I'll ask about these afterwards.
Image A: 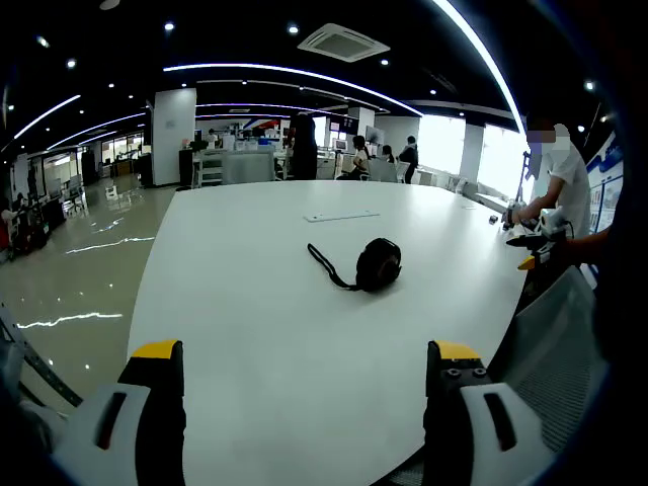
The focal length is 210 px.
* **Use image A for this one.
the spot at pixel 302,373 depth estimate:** 220 millimeters
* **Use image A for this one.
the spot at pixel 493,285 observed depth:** 399 millimeters
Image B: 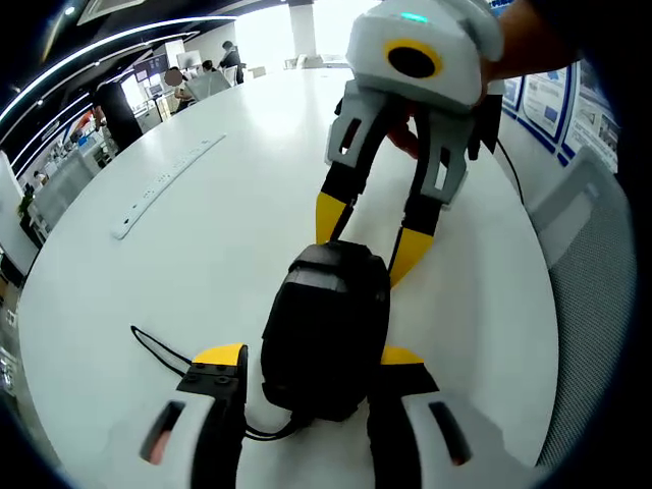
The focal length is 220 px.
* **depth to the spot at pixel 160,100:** 2211 millimeters
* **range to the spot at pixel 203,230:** 210 millimeters
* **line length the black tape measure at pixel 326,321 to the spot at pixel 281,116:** 493 millimeters
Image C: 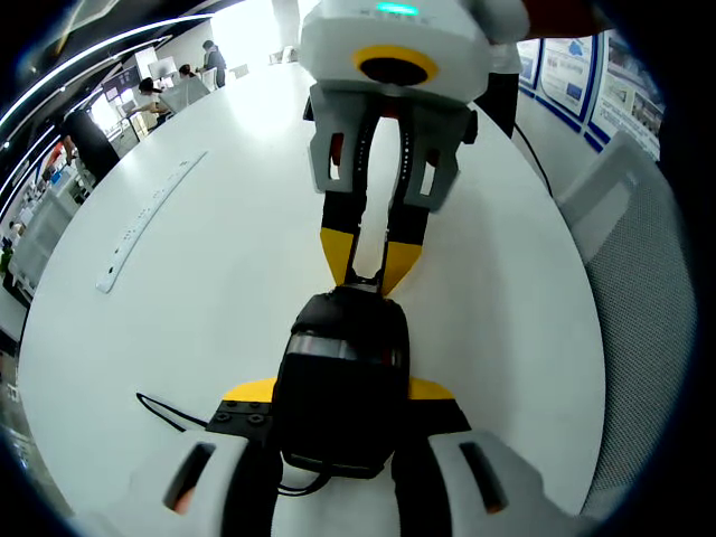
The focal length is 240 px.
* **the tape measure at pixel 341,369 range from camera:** 66 millimeters
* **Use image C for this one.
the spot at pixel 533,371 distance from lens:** 126 millimeters
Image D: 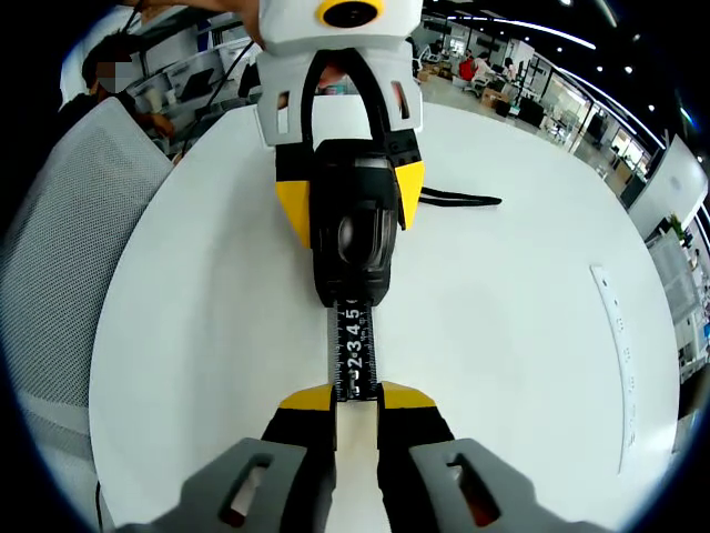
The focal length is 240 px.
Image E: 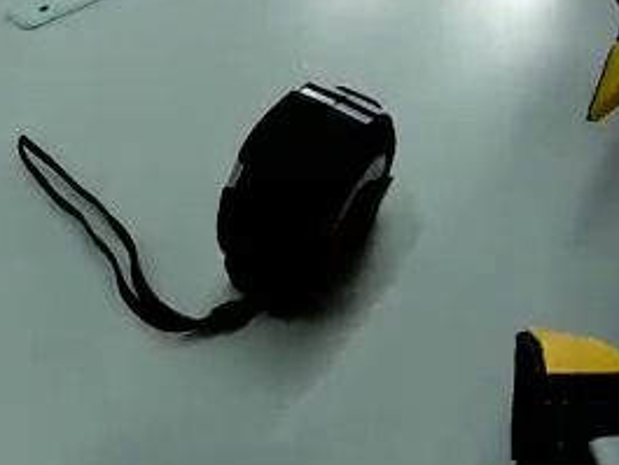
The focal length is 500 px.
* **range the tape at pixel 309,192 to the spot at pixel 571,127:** 262 millimeters
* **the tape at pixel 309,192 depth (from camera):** 177 millimeters
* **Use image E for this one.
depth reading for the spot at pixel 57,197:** 235 millimeters
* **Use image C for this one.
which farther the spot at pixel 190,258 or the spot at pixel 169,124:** the spot at pixel 169,124
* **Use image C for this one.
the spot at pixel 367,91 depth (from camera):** 95 millimeters
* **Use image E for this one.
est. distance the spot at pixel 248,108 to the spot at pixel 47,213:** 143 millimeters
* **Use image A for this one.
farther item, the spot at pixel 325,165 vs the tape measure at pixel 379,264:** the spot at pixel 325,165
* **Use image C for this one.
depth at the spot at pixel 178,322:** 162 millimeters
